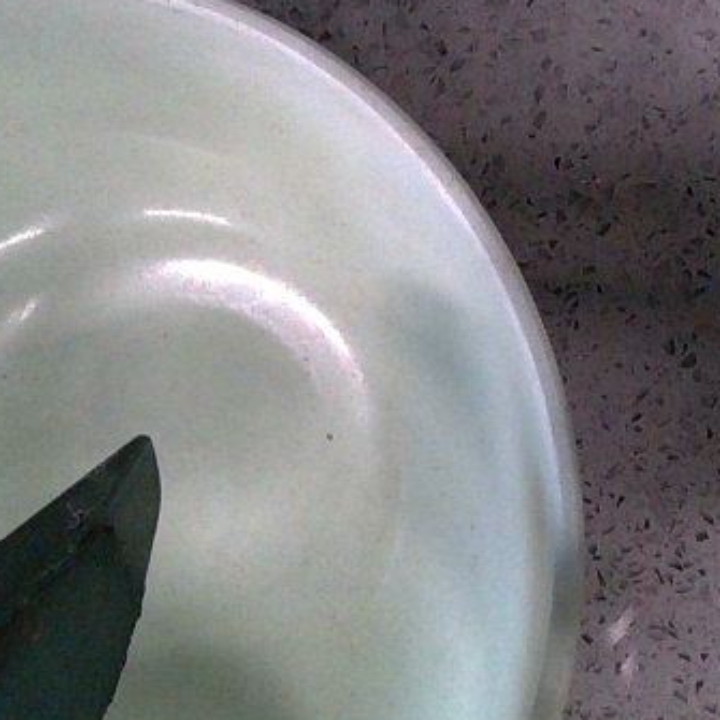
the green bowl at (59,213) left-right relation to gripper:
left
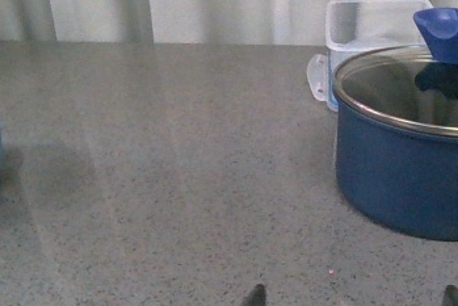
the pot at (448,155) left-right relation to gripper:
right
